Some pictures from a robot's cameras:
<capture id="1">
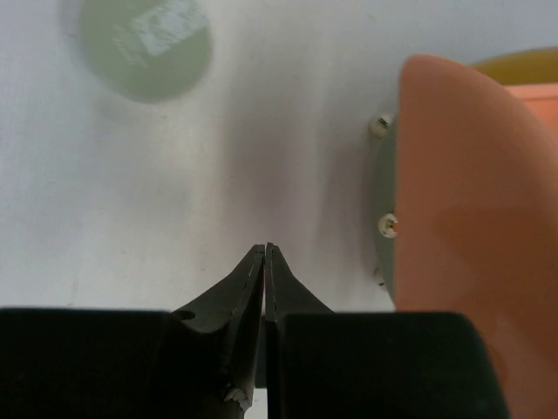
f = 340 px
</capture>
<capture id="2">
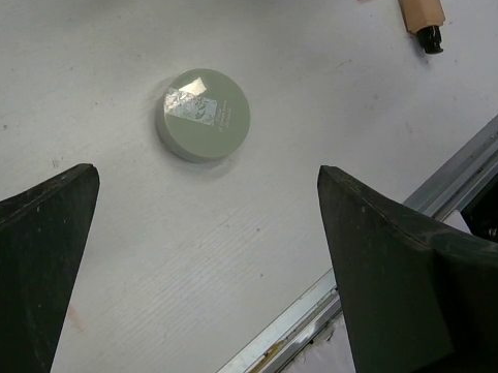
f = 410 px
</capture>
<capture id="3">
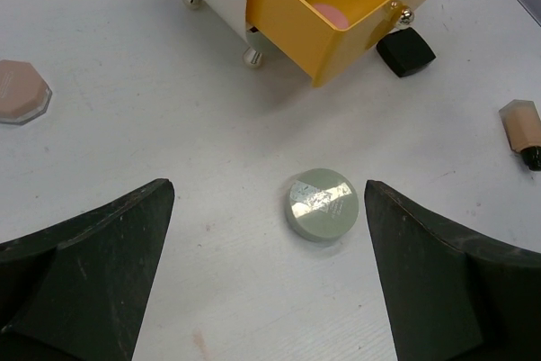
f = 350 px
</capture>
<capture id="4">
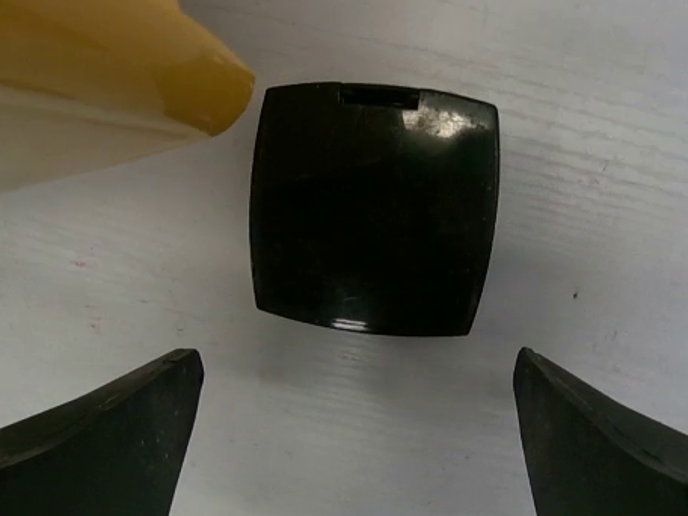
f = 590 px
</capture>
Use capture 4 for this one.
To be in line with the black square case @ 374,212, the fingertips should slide 5 millimeters to the right.
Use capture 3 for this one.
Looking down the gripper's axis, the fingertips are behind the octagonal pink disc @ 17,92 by 193 millimeters.
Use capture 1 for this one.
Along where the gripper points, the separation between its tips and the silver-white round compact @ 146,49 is 129 millimeters.
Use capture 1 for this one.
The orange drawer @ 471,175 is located 85 millimeters from the end effector's fingertips.
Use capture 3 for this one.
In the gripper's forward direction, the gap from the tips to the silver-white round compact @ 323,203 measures 109 millimeters.
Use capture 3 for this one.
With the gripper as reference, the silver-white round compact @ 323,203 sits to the right.
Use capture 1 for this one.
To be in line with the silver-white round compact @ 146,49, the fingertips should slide 76 millimeters to the left.
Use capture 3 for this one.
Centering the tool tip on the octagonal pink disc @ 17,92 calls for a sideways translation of 270 millimeters to the left.
